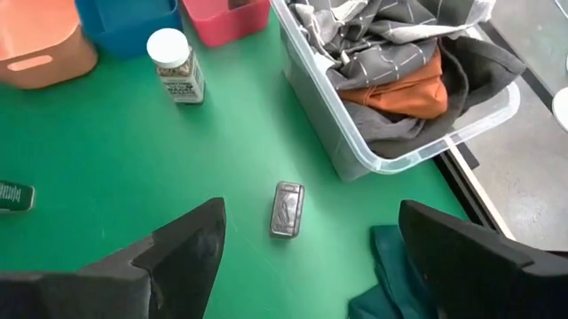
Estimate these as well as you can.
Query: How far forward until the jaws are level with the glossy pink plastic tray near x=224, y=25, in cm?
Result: approximately 36.9 cm
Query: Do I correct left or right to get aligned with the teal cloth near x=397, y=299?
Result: right
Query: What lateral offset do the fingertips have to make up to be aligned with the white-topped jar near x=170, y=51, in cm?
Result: 14.3 cm left
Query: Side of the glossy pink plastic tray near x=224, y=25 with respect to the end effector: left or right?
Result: left
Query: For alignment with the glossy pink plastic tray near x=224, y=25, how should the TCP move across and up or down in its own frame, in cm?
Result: 10.4 cm left, 9.5 cm up
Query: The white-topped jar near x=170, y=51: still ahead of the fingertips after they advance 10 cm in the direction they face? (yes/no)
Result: yes
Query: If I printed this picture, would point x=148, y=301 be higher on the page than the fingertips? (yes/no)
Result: no
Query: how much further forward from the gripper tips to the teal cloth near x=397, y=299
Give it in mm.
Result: approximately 172 mm
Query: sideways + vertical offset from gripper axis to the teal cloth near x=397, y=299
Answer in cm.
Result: 12.3 cm right, 22.5 cm down
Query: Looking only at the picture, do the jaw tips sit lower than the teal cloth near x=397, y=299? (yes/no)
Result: no
